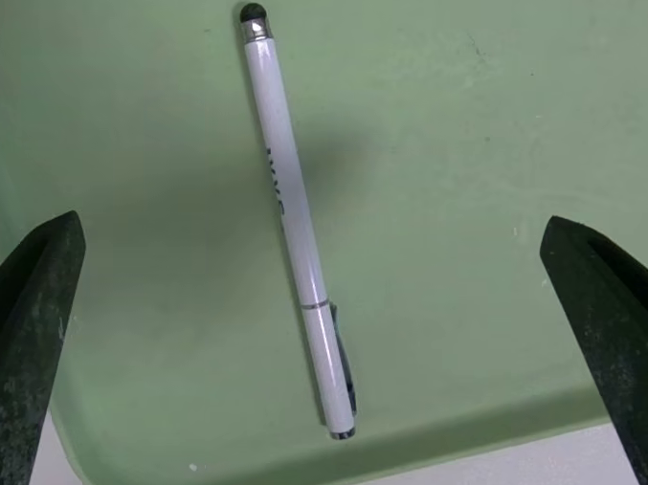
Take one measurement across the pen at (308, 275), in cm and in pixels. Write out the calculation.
Actual size ≈ 13.9 cm
Opposite edges: (248, 4), (345, 438)
Size in the image = √((345 − 248)² + (438 − 4)²) = 445 px
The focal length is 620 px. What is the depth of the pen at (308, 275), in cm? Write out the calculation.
Depth = focal length × actual size / size in the image = 620 × 13.9 / 445 = 19.4 cm
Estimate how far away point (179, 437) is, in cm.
21.3
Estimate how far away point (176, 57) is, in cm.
18.8
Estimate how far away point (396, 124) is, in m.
0.190
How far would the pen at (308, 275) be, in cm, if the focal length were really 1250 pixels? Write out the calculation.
Depth = focal length × actual size / size in the image = 1250 × 13.9 / 445 = 39.0 cm
